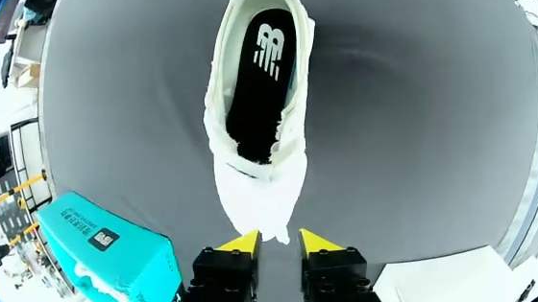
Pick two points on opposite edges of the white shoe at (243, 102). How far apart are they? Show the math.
True size ≈ 8.0 cm
Endpoints: (204, 100), (305, 106)
Size in the image = sqrt((305 - 204)^2 + (106 - 100)^2) = 101 px
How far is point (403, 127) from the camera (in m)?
0.234
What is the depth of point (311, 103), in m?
0.237
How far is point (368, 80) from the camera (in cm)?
22.3
